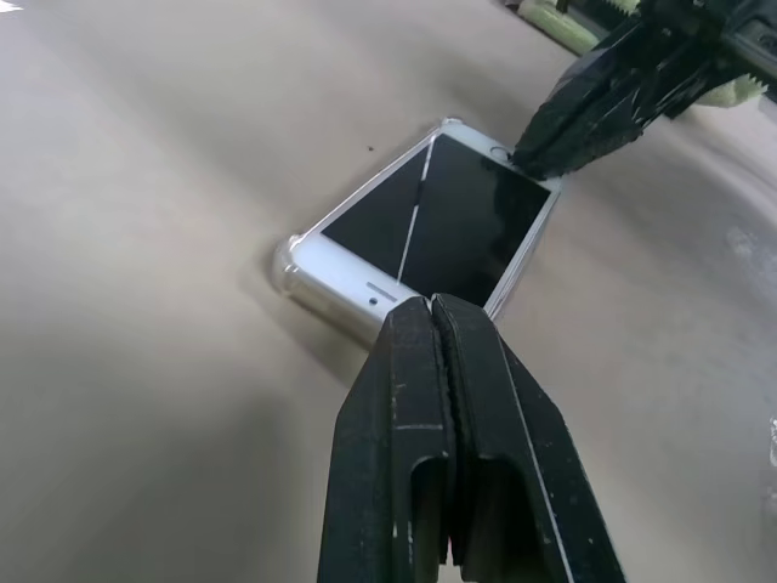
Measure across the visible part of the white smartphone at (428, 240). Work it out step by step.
Actual size ≈ 5.4 cm
Endpoints: (352, 194), (510, 290)
Size in pixels = √((510 − 352)² + (290 − 194)²) = 185 px
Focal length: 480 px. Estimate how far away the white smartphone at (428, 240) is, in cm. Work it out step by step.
Depth = focal length × actual size ÷ size in pixels = 480 × 5.4 ÷ 185 = 14.0 cm
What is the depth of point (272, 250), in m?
0.128
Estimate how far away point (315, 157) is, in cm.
15.7
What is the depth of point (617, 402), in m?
0.140
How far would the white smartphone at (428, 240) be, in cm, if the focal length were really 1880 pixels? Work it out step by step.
Depth = focal length × actual size ÷ size in pixels = 1880 × 5.4 ÷ 185 = 54.9 cm
